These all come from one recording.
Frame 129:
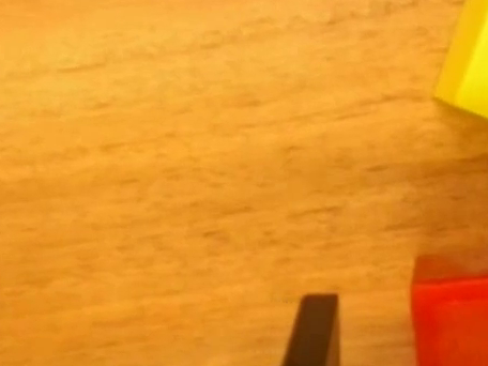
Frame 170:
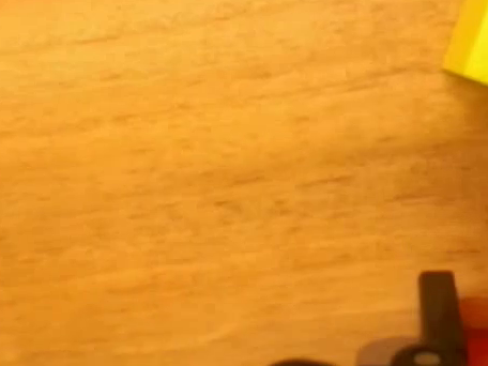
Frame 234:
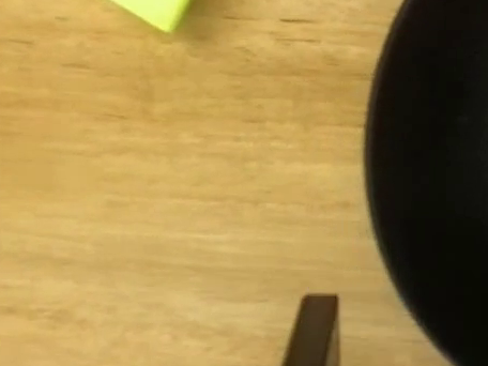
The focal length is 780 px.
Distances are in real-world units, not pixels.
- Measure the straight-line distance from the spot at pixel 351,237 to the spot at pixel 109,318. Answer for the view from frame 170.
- 7.1 cm
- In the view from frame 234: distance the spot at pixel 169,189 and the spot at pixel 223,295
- 4.5 cm
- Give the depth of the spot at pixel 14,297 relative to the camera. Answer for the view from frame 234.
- 32.1 cm
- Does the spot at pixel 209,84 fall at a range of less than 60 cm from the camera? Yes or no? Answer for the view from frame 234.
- yes
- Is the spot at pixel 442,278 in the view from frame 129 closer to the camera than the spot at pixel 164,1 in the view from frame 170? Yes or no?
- yes
